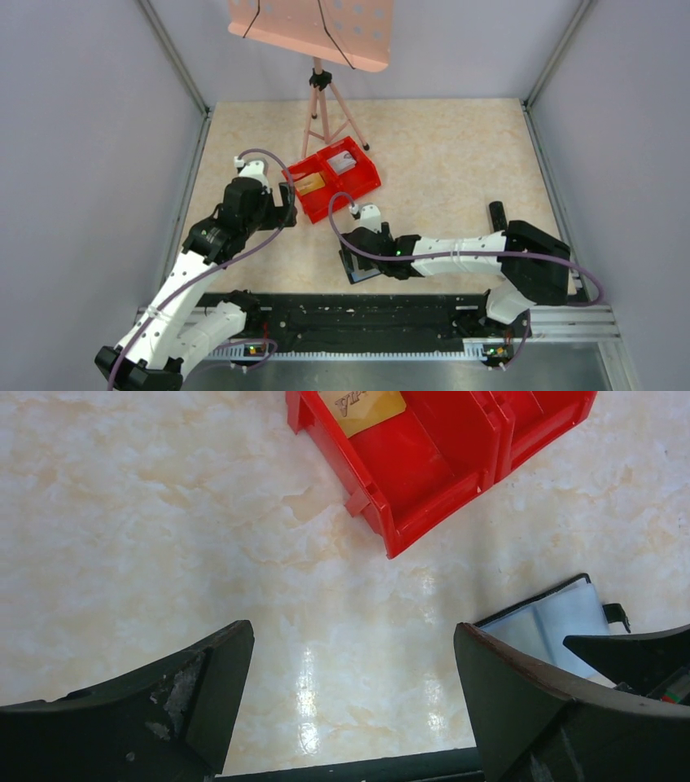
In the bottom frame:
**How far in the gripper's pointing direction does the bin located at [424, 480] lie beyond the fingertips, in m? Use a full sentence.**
In the gripper's forward direction, the gap from the tips to the bin located at [424, 480] measures 0.214 m.

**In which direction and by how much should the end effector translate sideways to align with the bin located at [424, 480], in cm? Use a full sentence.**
Measured left/right from the fingertips, the bin located at [424, 480] sits 7.0 cm to the right.

